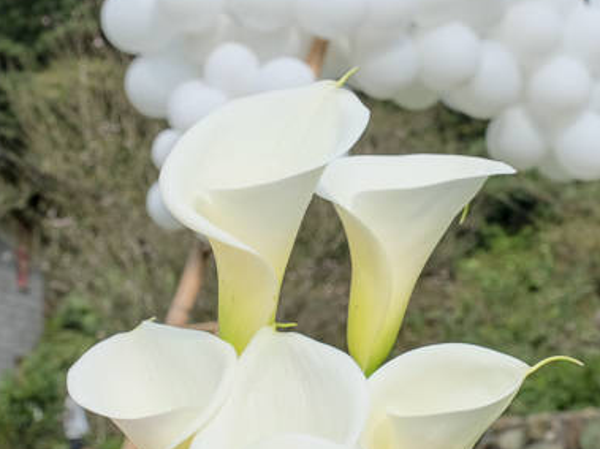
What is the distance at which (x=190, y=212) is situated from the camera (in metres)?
0.85

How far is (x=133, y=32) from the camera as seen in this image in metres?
3.12

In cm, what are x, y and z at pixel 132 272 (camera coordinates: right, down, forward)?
(-123, 36, 926)

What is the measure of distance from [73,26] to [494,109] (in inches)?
401

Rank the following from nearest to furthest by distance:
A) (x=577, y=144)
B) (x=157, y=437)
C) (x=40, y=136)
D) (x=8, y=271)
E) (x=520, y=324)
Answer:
(x=157, y=437), (x=577, y=144), (x=520, y=324), (x=40, y=136), (x=8, y=271)

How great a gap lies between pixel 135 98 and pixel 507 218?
35.2ft

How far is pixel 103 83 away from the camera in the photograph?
10.9 m

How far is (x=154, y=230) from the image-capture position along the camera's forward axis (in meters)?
9.33

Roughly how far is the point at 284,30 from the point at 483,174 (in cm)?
220

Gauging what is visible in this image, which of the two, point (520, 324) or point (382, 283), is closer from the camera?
point (382, 283)

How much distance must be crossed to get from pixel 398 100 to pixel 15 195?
11.5 meters

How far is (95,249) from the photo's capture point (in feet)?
32.4

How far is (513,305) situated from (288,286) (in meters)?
1.68

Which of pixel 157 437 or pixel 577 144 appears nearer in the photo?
pixel 157 437

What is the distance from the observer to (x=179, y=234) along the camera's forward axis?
8.31m

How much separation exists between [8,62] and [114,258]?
8710mm

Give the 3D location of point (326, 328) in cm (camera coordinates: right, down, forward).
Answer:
(20, 76, 923)

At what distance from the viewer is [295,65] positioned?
9.73 ft

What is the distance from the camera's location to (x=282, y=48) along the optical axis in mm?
3053

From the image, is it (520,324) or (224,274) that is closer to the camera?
(224,274)

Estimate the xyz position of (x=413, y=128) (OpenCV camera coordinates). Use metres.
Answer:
(1.01, -0.85, 11.09)

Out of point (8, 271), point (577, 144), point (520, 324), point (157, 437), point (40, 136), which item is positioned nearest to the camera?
point (157, 437)

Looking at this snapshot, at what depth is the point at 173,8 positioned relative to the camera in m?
2.98
